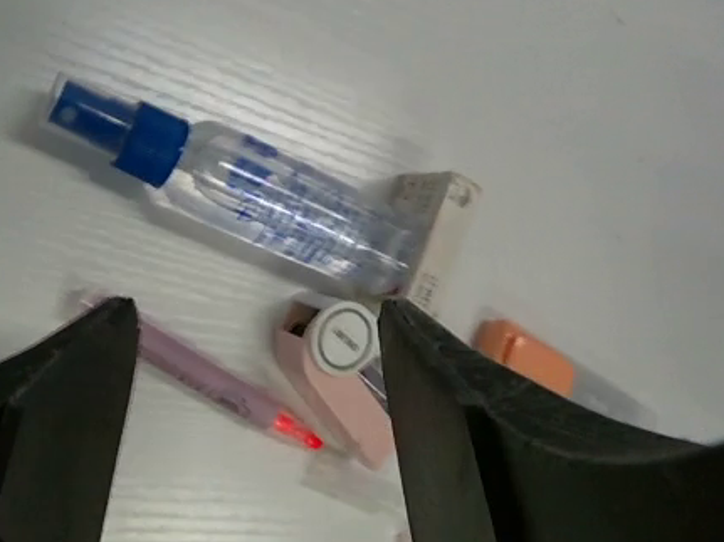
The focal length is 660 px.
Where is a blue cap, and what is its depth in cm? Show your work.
Location: (140, 133)
Edges: (55, 96), (178, 157)
Apparent size = sqrt((178 - 55)^2 + (157 - 96)^2) = 137 px
True size ≈ 3.7 cm
Depth = focal length * true size / apparent size = 660 * 3.7 / 137 = 17.8 cm
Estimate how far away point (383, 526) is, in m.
0.256
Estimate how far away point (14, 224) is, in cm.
19.4
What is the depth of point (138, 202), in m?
0.210
